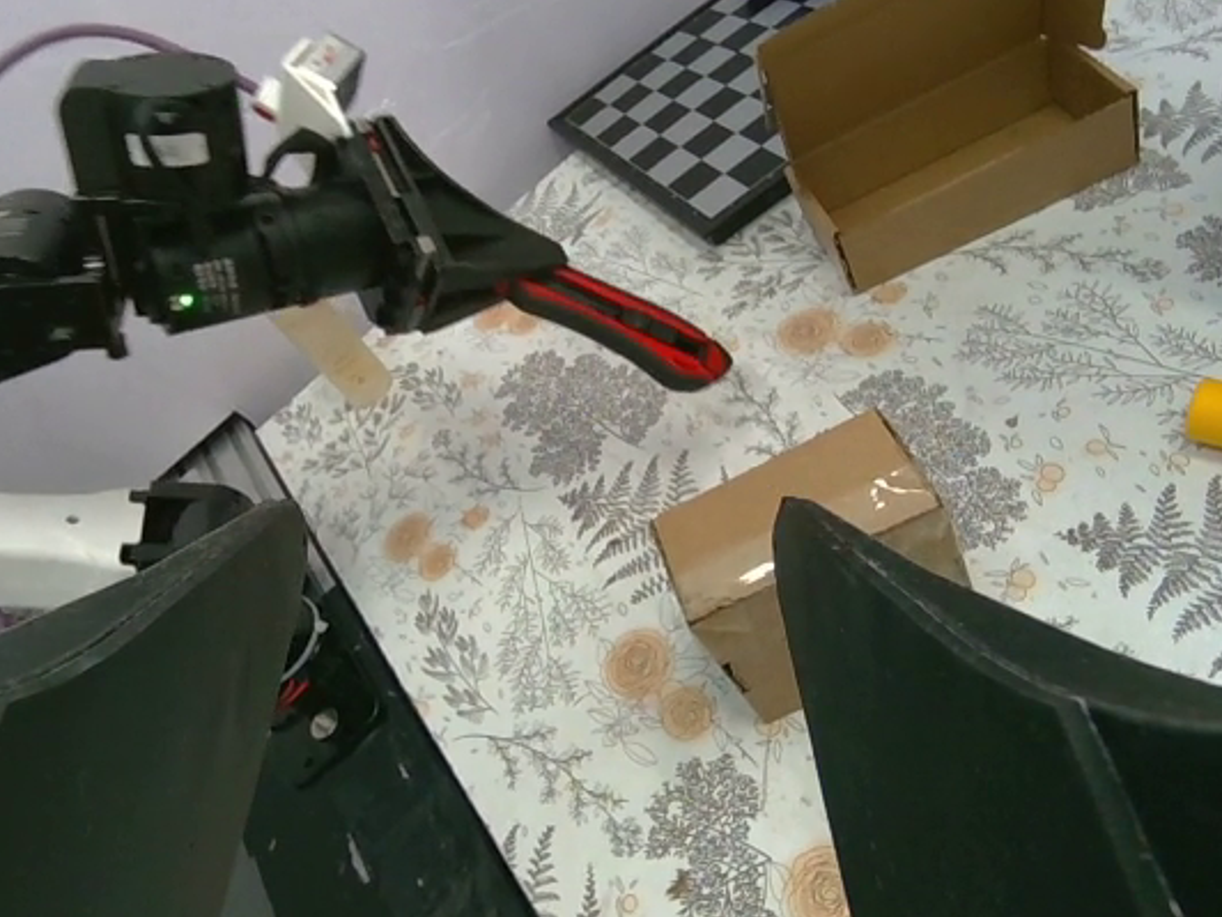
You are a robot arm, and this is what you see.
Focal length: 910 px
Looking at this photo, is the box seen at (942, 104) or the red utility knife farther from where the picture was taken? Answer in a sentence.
The box is the farther one.
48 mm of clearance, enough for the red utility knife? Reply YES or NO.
YES
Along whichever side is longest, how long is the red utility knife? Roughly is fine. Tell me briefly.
About 112 mm.
